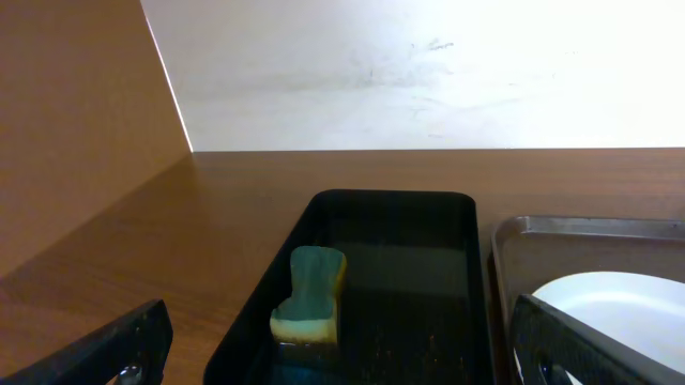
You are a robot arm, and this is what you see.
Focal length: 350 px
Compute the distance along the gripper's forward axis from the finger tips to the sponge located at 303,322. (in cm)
13.2
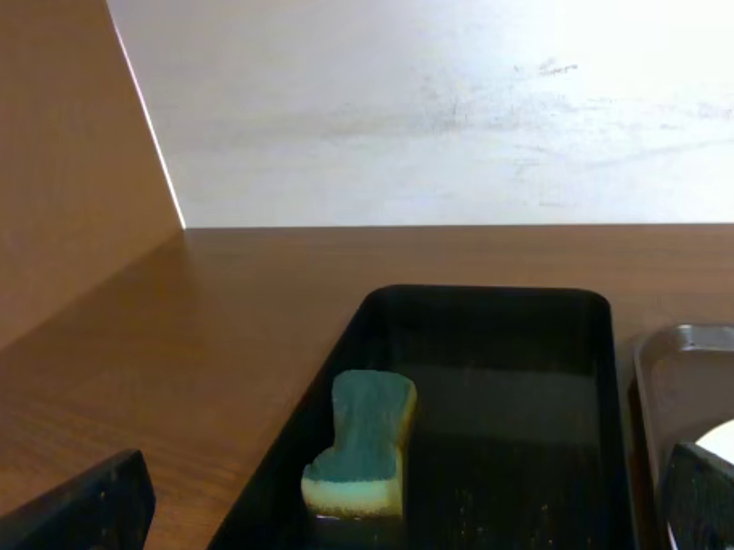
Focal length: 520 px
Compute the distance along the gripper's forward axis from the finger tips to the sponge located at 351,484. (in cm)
13.2
